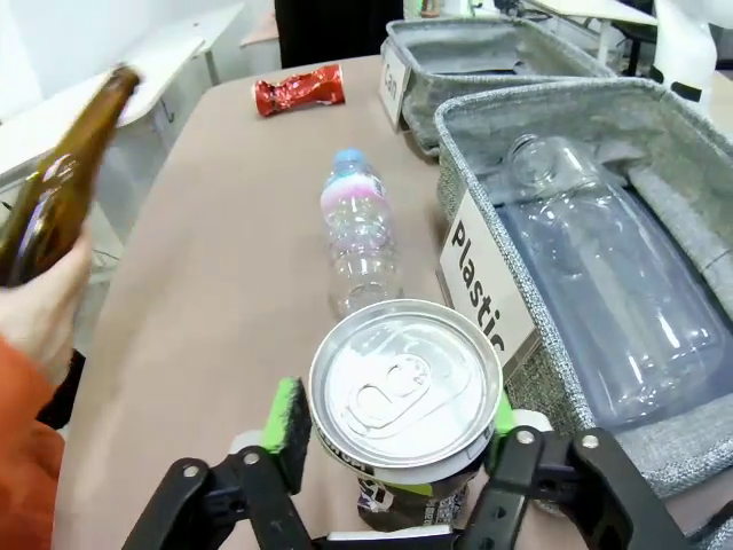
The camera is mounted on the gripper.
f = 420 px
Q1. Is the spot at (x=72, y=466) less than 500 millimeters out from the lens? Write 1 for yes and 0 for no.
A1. 1

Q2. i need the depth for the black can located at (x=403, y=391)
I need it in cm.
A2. Roughly 11.0 centimeters.

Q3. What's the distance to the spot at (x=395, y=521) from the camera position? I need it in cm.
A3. It's roughly 15.8 centimeters from the lens.

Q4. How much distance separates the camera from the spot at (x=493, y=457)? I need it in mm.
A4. Estimated at 104 millimeters.

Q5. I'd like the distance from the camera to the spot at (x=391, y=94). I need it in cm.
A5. 47.1 centimeters or so.

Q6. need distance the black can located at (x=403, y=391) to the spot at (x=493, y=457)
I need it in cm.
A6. I get 3.2 centimeters.

